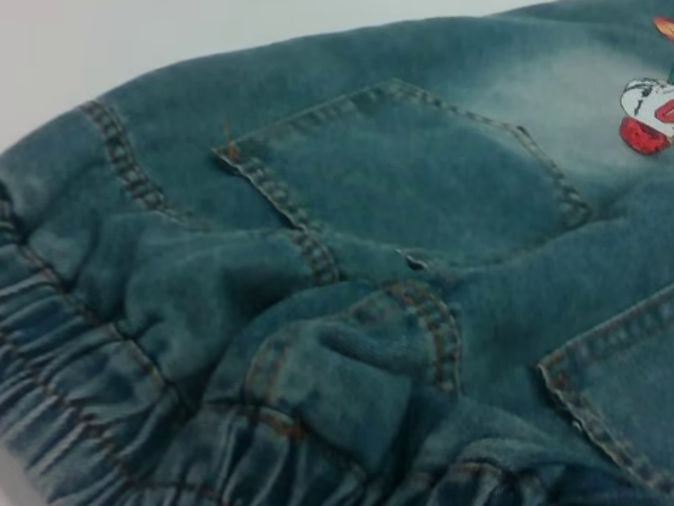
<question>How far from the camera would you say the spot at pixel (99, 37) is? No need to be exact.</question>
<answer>Estimated at 41 centimeters.</answer>
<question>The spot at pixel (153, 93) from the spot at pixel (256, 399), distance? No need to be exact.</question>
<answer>I get 16 centimeters.</answer>
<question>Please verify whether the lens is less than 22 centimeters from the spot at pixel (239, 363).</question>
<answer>No</answer>
